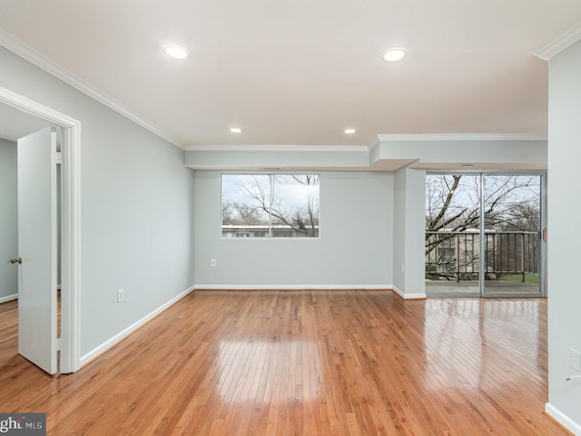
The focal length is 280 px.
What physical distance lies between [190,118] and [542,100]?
361 centimetres

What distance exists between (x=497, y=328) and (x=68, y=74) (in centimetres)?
486

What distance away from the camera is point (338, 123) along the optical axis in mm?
3323

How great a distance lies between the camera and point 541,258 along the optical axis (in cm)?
445

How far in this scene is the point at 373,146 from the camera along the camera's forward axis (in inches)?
165

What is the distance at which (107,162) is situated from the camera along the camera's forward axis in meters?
2.78

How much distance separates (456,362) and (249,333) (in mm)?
2042

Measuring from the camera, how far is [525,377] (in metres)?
2.19

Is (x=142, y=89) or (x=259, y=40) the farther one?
(x=142, y=89)

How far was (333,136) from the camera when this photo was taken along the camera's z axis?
3.88m

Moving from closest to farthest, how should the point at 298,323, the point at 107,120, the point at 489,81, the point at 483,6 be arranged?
the point at 483,6 → the point at 489,81 → the point at 107,120 → the point at 298,323

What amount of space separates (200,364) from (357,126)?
3.02 m

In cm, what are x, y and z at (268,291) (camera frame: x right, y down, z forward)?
(-37, 126, 491)

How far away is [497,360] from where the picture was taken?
2449 millimetres

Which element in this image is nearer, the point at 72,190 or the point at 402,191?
the point at 72,190

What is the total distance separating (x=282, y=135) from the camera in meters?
3.86

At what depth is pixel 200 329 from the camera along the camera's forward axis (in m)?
3.28

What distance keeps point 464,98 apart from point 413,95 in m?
0.53

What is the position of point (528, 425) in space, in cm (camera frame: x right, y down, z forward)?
(146, 127, 167)

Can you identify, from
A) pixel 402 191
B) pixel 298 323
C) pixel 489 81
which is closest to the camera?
pixel 489 81

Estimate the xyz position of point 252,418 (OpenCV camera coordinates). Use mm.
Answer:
(-238, 1260, 1796)

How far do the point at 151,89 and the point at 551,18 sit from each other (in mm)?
2855
